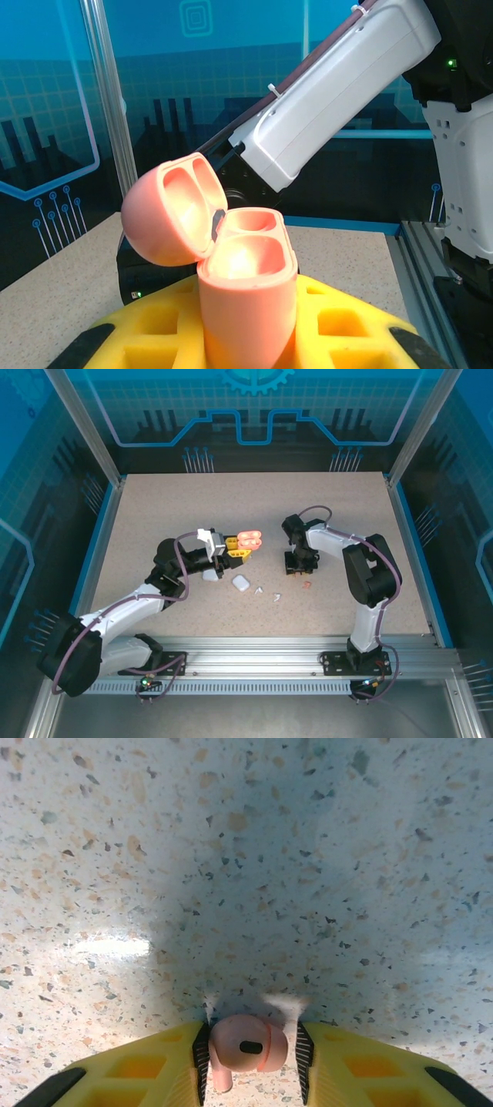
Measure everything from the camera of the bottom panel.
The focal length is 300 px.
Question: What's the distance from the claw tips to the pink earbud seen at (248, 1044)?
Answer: 0.5 in

